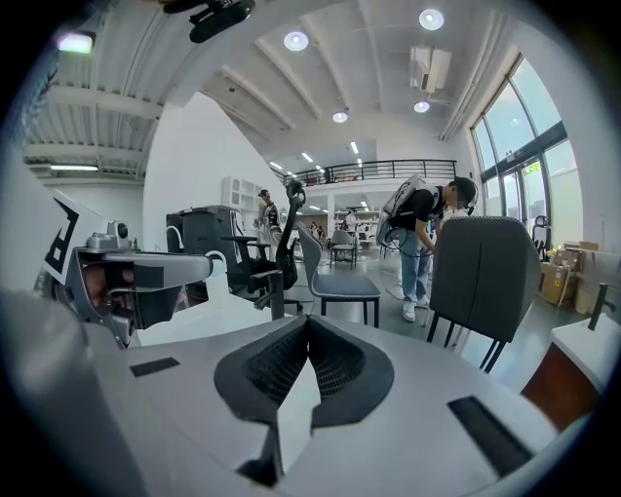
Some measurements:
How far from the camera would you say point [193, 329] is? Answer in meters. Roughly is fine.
Roughly 0.35 m from the viewpoint.
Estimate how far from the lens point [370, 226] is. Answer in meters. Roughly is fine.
Depth: 5.04 m.
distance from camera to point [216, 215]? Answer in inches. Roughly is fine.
Maybe 54 in.
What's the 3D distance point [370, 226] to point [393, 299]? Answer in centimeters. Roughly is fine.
approx 398 cm
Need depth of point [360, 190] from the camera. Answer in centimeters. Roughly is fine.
Point [360, 190] sits about 499 cm away.
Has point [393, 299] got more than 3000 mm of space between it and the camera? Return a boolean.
false
